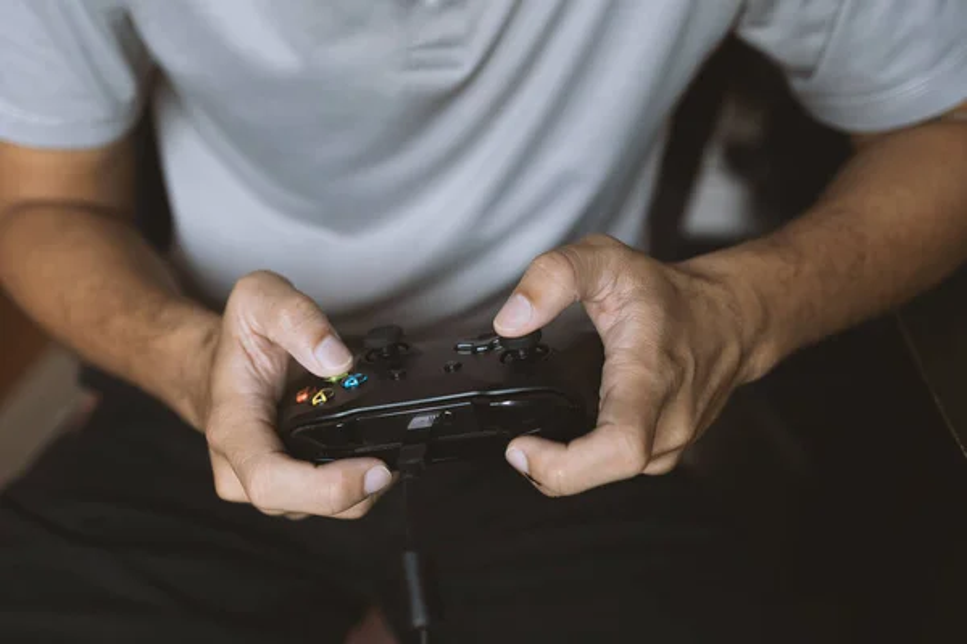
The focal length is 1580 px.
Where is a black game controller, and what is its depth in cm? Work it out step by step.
Location: (444, 396)
Endpoints: (279, 419), (598, 377)
Apparent size = sqrt((598 - 279)**2 + (419 - 377)**2) = 322 px
Real size ~ 14.5 cm
Depth = focal length * real size / apparent size = 1580 * 14.5 / 322 = 71.1 cm
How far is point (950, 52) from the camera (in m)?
0.872
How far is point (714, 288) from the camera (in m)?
0.803
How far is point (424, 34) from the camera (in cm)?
83.0
